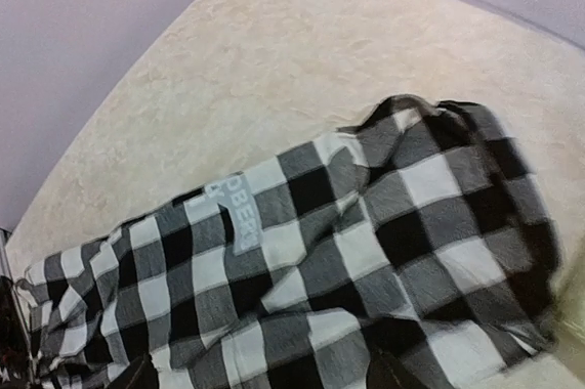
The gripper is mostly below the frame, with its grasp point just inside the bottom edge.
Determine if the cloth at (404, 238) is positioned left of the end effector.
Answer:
No
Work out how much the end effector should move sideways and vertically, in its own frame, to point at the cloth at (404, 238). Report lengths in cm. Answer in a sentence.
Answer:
The gripper should go 11.2 cm to the right and 5.0 cm down.
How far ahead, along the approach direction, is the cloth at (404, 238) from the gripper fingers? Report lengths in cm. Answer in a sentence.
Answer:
The cloth at (404, 238) lies ahead of the gripper tips, along the gripper axis, by 15.5 cm.
